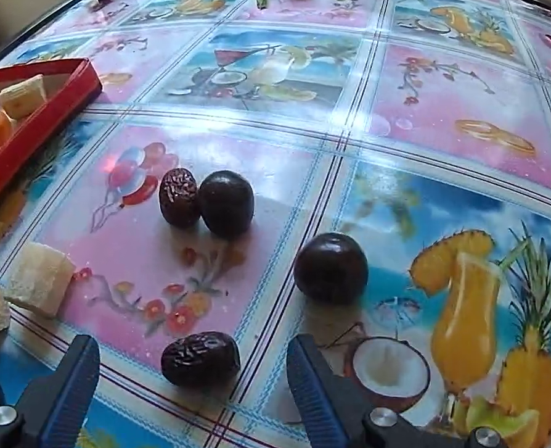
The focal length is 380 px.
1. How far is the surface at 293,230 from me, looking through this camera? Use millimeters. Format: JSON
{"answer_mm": 165}
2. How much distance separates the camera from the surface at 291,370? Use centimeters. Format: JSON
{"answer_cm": 11.3}
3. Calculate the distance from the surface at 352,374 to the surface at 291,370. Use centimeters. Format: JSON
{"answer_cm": 2.7}
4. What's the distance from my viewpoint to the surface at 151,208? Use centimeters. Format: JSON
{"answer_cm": 17.9}
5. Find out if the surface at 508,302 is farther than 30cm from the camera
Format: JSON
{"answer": false}
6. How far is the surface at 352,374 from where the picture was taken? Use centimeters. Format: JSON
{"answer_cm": 12.5}
